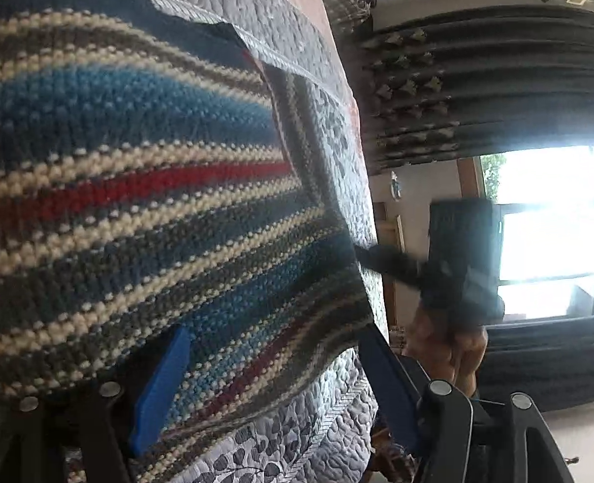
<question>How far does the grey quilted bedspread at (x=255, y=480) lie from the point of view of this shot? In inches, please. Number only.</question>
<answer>8.3</answer>
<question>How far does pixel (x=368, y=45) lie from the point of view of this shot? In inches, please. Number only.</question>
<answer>73.4</answer>
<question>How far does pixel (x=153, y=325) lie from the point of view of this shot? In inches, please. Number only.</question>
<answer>3.9</answer>
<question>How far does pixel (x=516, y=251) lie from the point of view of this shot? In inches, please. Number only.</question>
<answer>73.0</answer>
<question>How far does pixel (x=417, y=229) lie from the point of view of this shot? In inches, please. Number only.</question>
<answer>81.7</answer>
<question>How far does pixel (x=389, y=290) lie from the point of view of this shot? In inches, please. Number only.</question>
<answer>90.1</answer>
